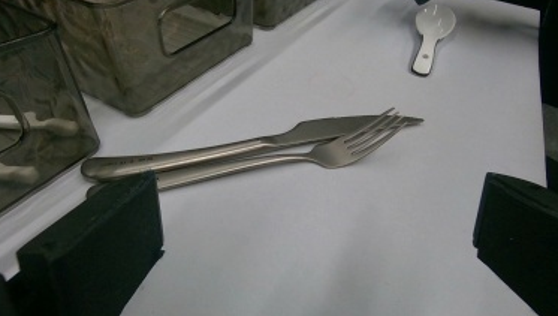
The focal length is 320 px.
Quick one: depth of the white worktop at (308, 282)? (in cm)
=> 15.2
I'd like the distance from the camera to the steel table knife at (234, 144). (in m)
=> 0.209
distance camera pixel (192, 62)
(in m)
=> 0.250
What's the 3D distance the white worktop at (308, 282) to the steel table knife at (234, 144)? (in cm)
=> 9.8
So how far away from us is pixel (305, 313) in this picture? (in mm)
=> 142
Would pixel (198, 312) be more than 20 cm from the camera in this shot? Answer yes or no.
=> no
